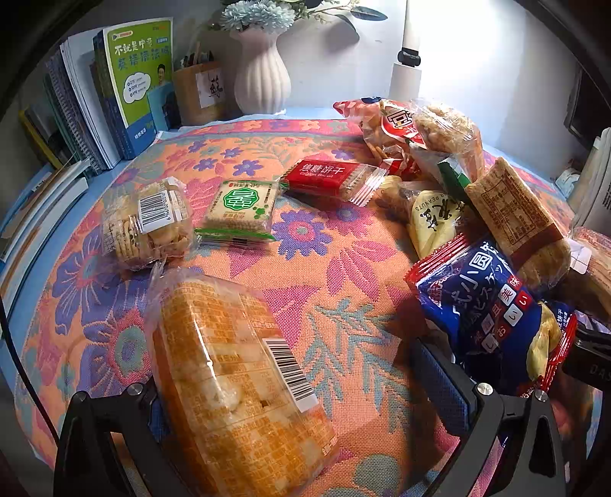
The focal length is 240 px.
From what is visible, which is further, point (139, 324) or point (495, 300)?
point (139, 324)

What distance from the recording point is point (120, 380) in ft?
0.290

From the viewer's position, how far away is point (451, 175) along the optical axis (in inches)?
4.88

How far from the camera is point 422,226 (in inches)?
5.27

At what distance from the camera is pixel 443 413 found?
68mm

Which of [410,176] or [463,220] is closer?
[463,220]

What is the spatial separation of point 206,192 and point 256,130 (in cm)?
13.4

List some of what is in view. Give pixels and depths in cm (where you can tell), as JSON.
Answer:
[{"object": "orange wafer pack", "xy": [237, 379], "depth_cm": 6.2}, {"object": "clear cracker bag", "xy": [147, 224]}, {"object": "blue pack", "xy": [485, 310], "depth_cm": 8.4}, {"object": "flowered cloth", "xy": [344, 275], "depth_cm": 13.4}, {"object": "red biscuit pack", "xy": [328, 178], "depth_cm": 15.6}, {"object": "green biscuit pack", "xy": [243, 208], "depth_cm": 14.3}]

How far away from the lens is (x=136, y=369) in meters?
0.094

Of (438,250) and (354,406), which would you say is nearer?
(354,406)

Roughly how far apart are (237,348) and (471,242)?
0.132 metres

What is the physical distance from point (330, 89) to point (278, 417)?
470 millimetres

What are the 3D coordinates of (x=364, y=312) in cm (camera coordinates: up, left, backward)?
(-2.2, -3.0, -12.0)

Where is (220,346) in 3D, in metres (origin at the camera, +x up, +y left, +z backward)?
(-0.023, 0.026, -0.065)

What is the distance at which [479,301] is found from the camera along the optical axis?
0.088m

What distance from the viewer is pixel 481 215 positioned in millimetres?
106

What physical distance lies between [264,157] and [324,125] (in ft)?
0.350

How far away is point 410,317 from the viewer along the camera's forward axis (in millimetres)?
118
